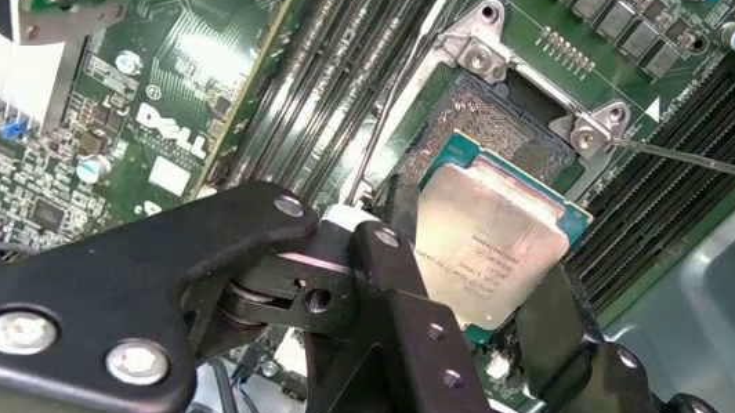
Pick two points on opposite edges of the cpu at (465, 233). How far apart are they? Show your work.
Actual size ~ 4.2 cm
Edges: (417, 201), (539, 282)
Apparent size = sqrt((539 - 417)**2 + (282 - 201)**2) = 146 px
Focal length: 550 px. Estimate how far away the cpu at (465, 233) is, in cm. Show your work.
Distance from the camera = focal length * actual size / apparent size = 550 * 4.2 / 146 = 15.8 cm
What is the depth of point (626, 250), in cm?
21.7
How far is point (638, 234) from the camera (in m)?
0.211
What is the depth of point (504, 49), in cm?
18.0
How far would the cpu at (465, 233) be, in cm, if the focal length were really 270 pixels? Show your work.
Distance from the camera = focal length * actual size / apparent size = 270 * 4.2 / 146 = 7.8 cm
